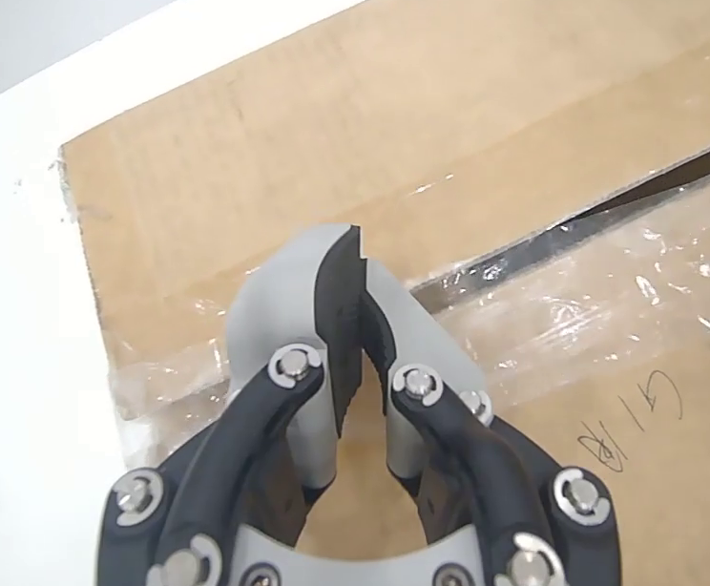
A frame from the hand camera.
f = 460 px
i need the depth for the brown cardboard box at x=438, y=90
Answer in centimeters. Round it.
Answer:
about 17 cm
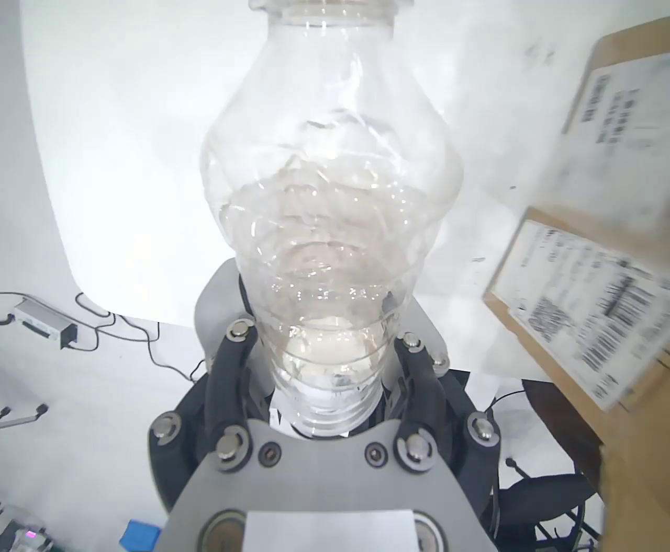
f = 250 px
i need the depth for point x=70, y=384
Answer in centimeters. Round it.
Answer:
about 127 cm
